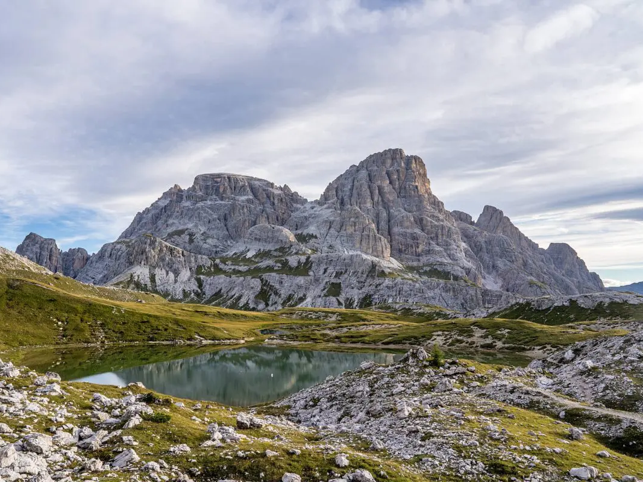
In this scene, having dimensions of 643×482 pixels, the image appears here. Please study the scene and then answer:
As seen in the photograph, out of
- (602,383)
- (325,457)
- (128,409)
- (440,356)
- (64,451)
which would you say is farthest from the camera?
(440,356)

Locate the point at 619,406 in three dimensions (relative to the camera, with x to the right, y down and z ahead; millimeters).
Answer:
(27467, 15321, 35460)

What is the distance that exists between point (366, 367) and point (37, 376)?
123ft

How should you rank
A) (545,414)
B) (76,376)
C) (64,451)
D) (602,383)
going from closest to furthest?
(64,451) < (545,414) < (602,383) < (76,376)

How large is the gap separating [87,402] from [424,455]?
2256 cm

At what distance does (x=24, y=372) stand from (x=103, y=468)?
1946 cm

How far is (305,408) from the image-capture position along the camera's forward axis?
160ft

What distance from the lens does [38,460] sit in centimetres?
1518

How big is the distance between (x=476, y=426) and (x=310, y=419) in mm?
21718

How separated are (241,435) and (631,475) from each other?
21319 millimetres

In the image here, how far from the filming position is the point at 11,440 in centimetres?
1680

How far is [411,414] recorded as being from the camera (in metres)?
31.1

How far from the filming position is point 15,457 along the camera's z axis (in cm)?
1433

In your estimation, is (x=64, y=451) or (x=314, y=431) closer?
(x=64, y=451)

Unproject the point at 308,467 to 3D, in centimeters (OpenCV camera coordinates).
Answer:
(-64, 1132, 1889)

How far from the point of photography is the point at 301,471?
60.2 feet

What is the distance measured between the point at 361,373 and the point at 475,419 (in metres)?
24.2

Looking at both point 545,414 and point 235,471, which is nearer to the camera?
point 235,471

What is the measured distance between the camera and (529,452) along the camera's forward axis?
2185cm

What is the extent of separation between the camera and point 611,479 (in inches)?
730

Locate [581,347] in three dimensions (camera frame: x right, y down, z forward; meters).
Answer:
(43.52, 18.08, 64.46)

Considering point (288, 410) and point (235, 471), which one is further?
point (288, 410)

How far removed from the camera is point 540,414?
32.4 meters
